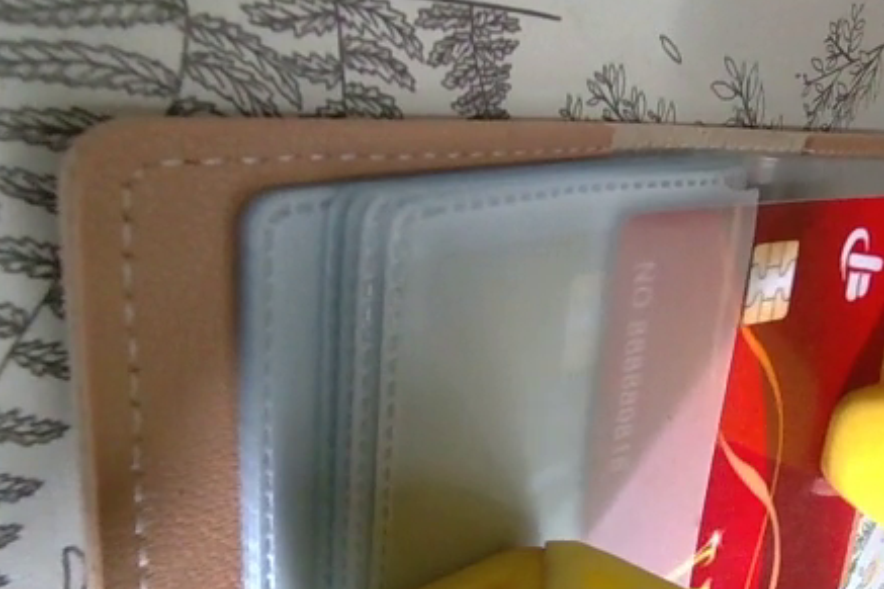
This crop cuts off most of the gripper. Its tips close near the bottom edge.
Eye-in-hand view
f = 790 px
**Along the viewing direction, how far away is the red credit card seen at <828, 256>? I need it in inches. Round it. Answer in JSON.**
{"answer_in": 4}

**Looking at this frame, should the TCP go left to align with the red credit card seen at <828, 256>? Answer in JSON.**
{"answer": false}

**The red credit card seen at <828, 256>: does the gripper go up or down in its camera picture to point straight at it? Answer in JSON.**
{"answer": "up"}

